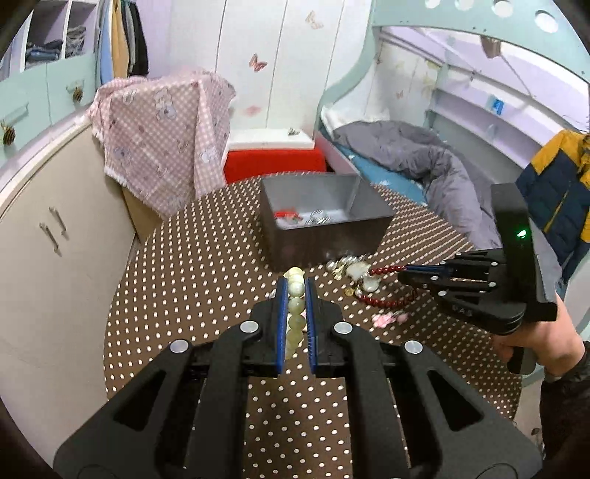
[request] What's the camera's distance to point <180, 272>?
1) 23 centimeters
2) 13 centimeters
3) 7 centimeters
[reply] 1) 23 centimeters
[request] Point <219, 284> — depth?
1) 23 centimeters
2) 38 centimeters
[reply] 1) 23 centimeters
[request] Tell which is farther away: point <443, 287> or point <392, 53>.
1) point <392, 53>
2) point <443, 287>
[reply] 1) point <392, 53>
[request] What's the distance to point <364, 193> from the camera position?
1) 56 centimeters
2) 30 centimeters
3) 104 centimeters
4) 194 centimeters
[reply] 2) 30 centimeters
